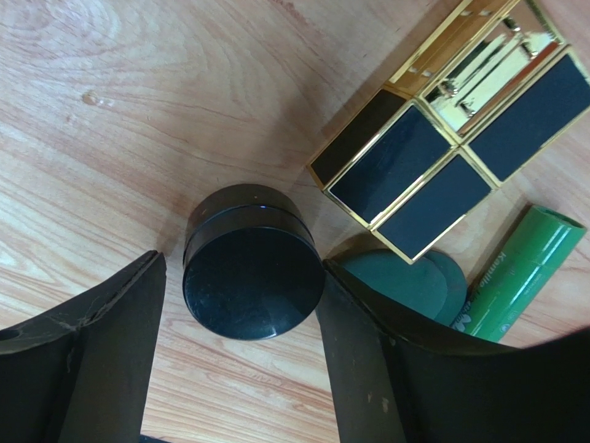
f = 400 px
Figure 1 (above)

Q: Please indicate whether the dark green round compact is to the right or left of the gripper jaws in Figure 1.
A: right
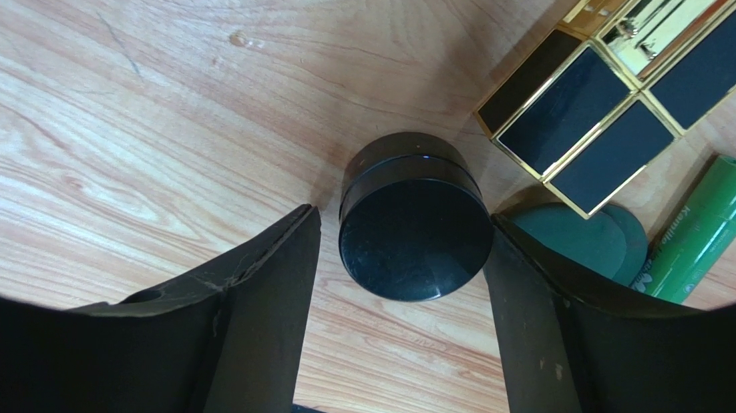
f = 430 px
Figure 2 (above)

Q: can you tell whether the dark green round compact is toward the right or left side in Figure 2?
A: right
